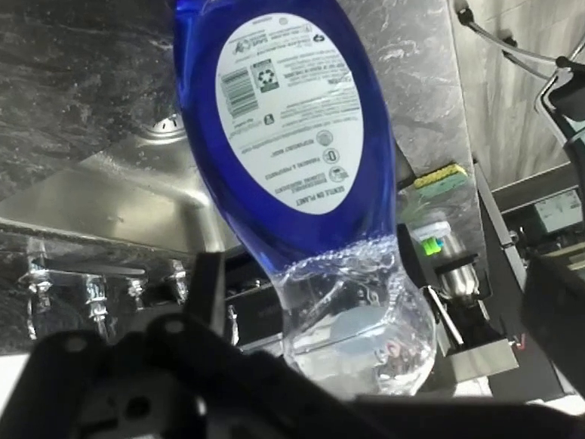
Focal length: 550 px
Would you say pixel (109, 44) or pixel (472, 413) is farther from the camera?
pixel (109, 44)
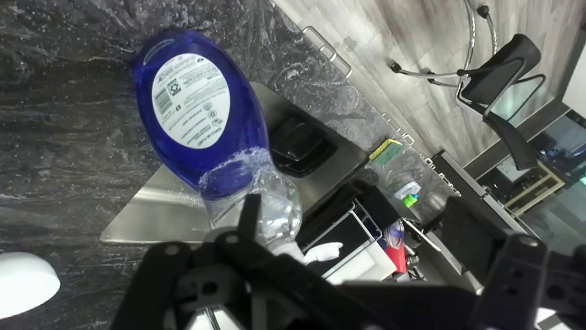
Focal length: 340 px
Would you say pixel (439, 264) or the bottle @ (206, 119) is farther from the camera?
pixel (439, 264)
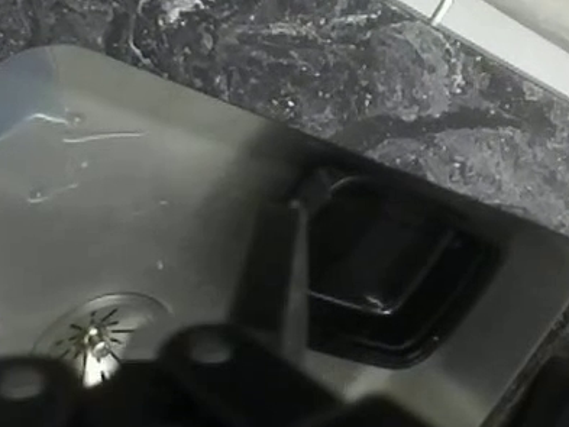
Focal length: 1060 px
Would you say pixel (97, 248) or pixel (417, 407) is farther from the camera?
pixel (417, 407)
